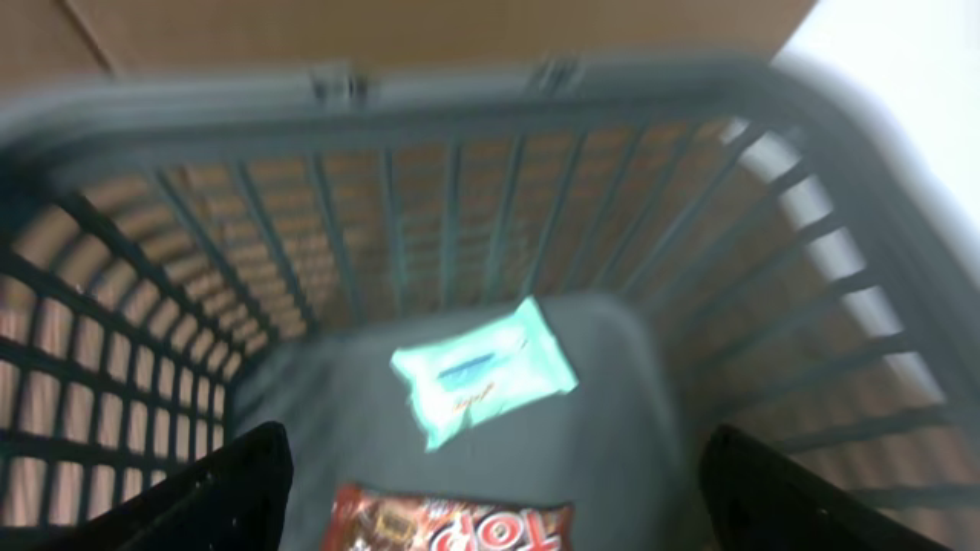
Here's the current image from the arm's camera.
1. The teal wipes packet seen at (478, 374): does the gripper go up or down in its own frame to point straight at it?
Down.
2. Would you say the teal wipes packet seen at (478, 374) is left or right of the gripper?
Left.
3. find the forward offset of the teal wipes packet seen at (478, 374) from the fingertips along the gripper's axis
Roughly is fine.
~25 cm.
